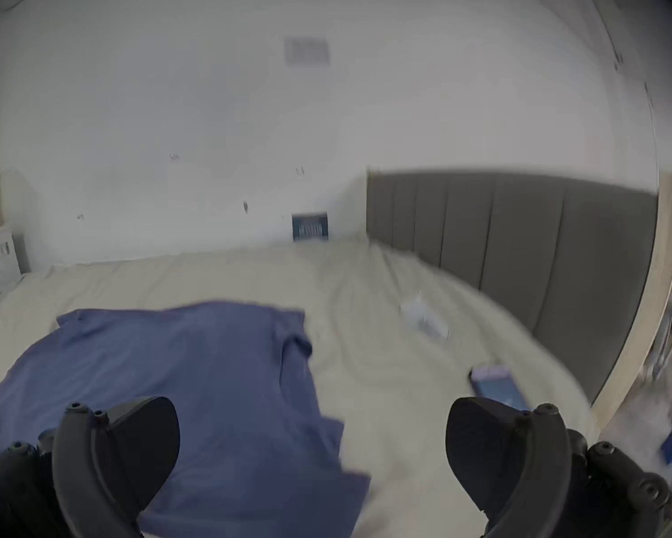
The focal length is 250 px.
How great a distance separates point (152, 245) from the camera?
1080 mm

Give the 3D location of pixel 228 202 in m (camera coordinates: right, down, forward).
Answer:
(-0.514, -0.327, 1.139)

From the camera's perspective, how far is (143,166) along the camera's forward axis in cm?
95.8

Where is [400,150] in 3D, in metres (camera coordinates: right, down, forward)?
(0.359, -0.648, 1.281)

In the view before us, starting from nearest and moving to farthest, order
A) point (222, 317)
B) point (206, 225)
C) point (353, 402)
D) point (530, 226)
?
point (353, 402) < point (530, 226) < point (222, 317) < point (206, 225)

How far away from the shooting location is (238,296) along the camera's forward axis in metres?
0.633

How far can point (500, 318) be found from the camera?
0.434 metres

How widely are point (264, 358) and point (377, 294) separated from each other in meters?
0.334

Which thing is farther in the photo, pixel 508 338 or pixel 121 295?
pixel 121 295

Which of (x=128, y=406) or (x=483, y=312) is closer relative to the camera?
(x=128, y=406)

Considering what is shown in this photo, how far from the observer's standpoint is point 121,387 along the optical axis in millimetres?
278

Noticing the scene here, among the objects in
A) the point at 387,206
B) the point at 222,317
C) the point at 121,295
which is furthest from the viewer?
the point at 387,206

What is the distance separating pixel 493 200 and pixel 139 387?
2.399ft

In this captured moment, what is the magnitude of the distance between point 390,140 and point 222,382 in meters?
1.347

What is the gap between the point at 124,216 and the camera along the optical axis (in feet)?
3.258

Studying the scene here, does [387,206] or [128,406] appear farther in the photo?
[387,206]

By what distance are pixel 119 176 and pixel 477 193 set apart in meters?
1.500

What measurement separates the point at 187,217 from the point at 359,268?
35.07 inches

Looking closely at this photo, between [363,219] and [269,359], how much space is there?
1071 mm

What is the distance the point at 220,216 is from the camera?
3.758 ft

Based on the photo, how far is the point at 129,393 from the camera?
0.892ft

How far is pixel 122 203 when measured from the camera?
3.193 ft

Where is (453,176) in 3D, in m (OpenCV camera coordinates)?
(0.298, -0.232, 0.577)
